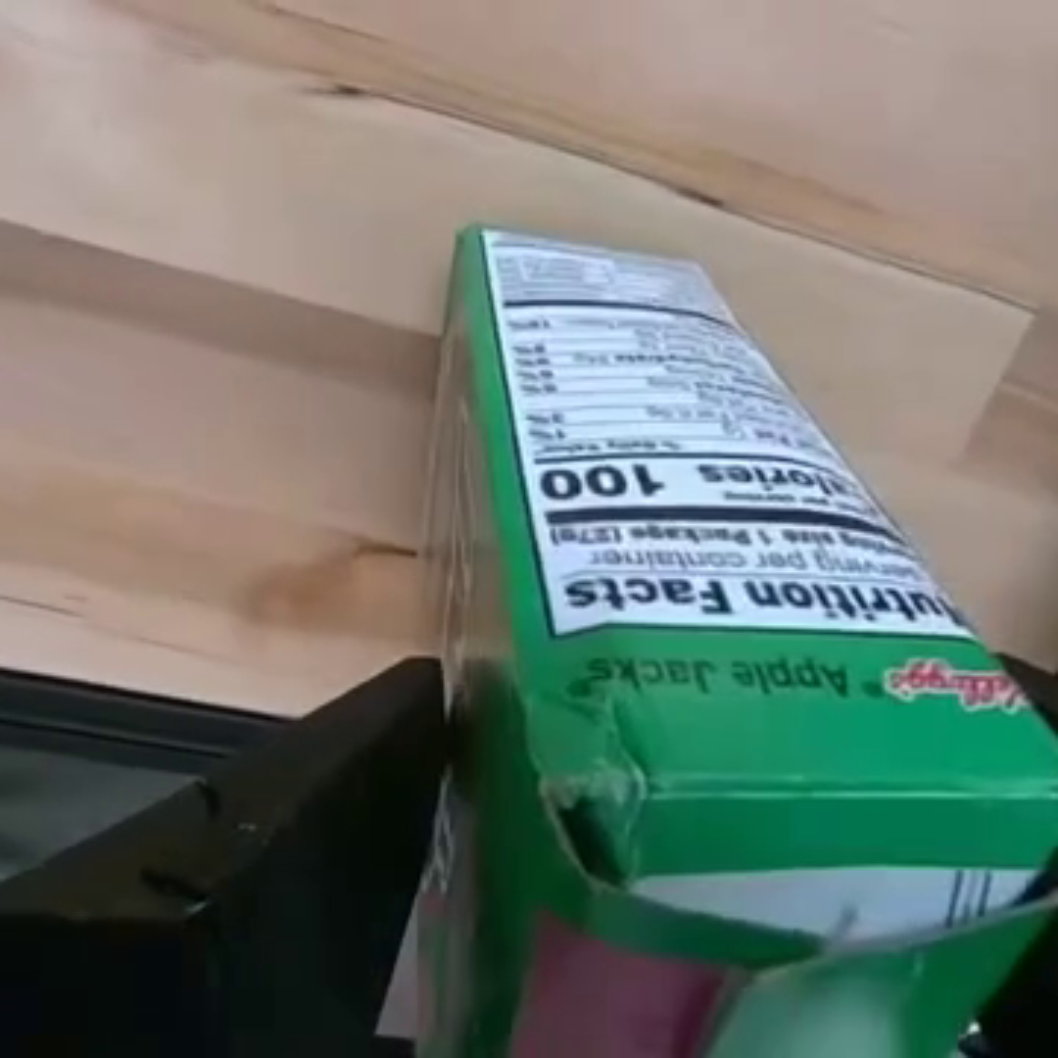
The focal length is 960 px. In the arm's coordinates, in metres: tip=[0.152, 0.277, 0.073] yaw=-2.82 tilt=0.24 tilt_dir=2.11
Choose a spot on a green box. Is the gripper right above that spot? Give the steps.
Green box: pixel (771, 821)
Going straight down, the gripper lands at: (655, 369)
Offset right in the image ≈ -0.003 m
Offset up in the image ≈ 0.026 m (as if seen from straight overhead; perspective puts the point's pixel below the landing spot)
Image right, in the arm's axes = (cos(yaw), sin(yaw)) = (cos(-2.82), sin(-2.82)) = (-0.949, -0.316)
Image up, in the arm's axes = (-sin(yaw), cos(yaw)) = (0.316, -0.949)
Move = offset right × image right + offset up × image up = -0.003 × (-0.949, -0.316) + 0.026 × (0.316, -0.949) = (0.011, -0.024) m
Target = tip + move = (0.152, 0.277) + (0.011, -0.024) = (0.163, 0.253) m
Distance to move = √(0.011² + (-0.024)²) = 0.026 m
Lined up (within 0.02 m)? 0.026 ≥ 0.02, so no
